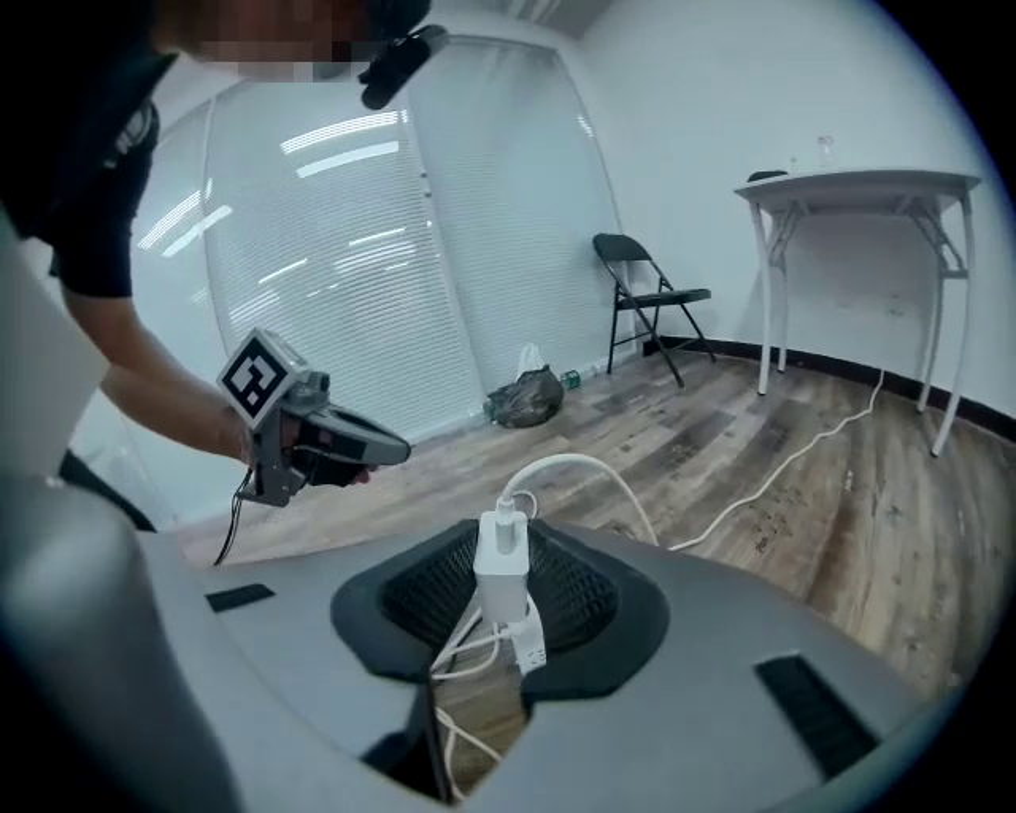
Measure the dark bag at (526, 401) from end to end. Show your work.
True size ~ 32.5 cm
Endpoints: (498, 420), (559, 381)
Size in pixels = sqrt((559 - 498)**2 + (420 - 381)**2) = 72 px
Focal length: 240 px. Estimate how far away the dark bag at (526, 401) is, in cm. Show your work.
Distance from the camera = focal length * true size / size in pixels = 240 * 32.5 / 72 = 108.3 cm
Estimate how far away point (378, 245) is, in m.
0.890
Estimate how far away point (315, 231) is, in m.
0.769
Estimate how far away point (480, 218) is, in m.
1.003
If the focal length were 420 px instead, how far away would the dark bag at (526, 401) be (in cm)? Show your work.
Distance from the camera = focal length * true size / size in pixels = 420 * 32.5 / 72 = 189.6 cm
